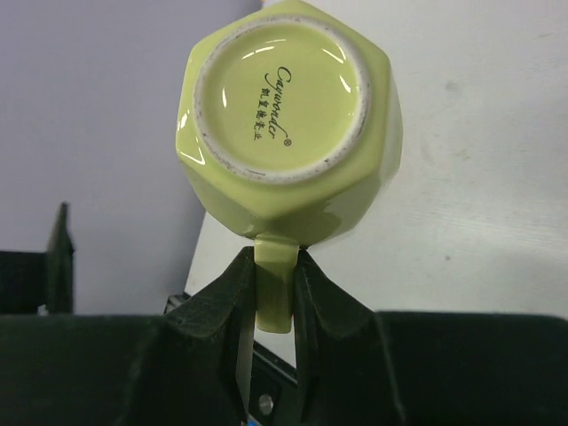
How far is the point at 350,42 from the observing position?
0.328 ft

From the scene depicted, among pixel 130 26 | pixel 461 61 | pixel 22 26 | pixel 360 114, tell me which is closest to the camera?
pixel 360 114

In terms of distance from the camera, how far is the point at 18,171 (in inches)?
22.87

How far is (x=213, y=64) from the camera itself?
102mm

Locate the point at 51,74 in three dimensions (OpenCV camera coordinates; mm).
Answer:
(-392, -235, 588)

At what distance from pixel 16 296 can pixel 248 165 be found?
0.967 feet

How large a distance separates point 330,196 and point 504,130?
0.39 meters

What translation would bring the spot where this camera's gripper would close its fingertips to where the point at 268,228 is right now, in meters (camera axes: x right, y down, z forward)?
(-0.001, -0.014, -0.043)

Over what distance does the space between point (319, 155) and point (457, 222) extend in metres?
0.37

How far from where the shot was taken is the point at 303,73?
0.332 feet

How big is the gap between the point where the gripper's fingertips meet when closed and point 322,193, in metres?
0.06

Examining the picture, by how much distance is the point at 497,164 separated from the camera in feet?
1.29

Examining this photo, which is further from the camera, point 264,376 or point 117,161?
point 117,161

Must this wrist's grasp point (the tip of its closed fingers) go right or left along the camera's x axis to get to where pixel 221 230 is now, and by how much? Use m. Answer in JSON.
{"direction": "left", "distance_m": 0.125}

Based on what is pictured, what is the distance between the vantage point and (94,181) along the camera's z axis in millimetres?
663

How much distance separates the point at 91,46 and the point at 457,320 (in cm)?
75.3

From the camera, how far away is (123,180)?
27.55 inches

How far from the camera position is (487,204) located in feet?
1.29

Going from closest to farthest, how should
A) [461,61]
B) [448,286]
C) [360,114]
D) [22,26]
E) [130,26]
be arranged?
[360,114], [448,286], [461,61], [22,26], [130,26]

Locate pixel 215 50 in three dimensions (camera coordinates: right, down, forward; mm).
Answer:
(-20, -47, 102)

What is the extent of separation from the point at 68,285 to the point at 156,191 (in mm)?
483

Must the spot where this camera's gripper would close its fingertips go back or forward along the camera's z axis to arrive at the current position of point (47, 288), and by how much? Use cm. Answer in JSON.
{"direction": "forward", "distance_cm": 15.1}

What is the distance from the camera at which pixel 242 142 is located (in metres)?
0.10

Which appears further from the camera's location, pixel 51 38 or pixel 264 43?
pixel 51 38

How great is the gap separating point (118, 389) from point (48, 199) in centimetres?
71.3

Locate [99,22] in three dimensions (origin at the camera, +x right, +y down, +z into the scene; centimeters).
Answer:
(-32.9, -34.1, 62.2)

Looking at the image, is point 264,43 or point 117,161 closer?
point 264,43
